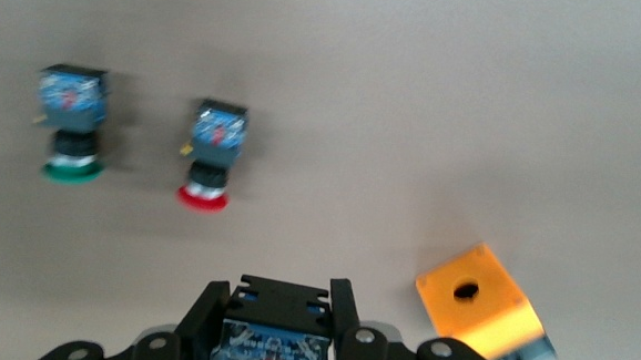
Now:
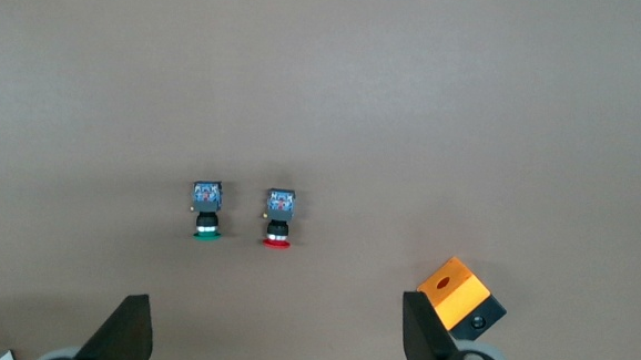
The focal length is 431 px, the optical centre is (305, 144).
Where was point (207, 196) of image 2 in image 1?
[71, 101]
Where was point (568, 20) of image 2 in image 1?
out of view
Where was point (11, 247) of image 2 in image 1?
out of view
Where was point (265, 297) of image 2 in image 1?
[178, 267]
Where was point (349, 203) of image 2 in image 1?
[342, 143]
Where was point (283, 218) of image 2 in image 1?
[220, 161]
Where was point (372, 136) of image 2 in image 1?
[409, 31]
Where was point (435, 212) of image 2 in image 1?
[478, 177]
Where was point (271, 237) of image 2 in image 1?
[194, 189]
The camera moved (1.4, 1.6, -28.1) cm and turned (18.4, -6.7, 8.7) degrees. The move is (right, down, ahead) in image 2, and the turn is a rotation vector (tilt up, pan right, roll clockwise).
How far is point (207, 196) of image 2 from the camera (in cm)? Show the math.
In image 1: (71, 101)
Lens distortion: small
Without the rotation = (71, 101) rotated by (-18.4, 6.7, -8.7) degrees = (133, 271)
Disparity in y = 271 − 196 = 75 px
Pixels from centre = 271 − 144 = 127 px
Depth = (focal length × move down − pixels from centre × move ahead) ÷ disparity = (431 × 1.6 − 127 × (-28.1)) ÷ 75 = (689.6 − (-3568.7)) ÷ 75 = 4258.3 ÷ 75 = 56.8 cm
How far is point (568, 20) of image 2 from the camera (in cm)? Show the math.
In image 1: out of view, so can't triangulate
Depth by eye ≈ 57.0 cm
